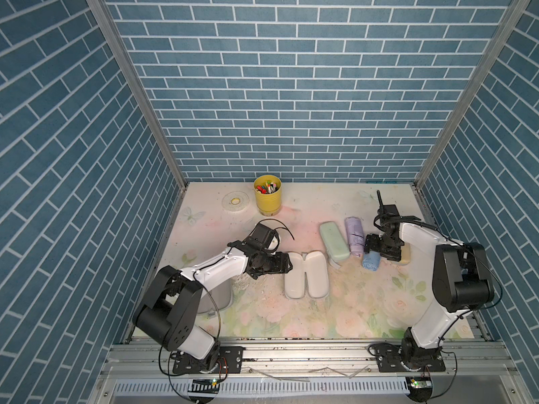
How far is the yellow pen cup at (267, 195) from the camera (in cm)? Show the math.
Real span ≈ 18.3 cm
Edges: (267, 174), (267, 216)
Span in the image = 216 - 174 = 42 px
Focal length ≈ 250 px
Distance from the camera = focal length × real span / span in the image = 250 × 18.3 / 42 = 108.9 cm
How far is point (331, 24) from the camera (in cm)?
75.5
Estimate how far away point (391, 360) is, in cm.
74.7
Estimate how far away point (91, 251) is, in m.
0.703
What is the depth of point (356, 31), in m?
0.766
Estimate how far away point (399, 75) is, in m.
0.872
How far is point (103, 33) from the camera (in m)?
0.746
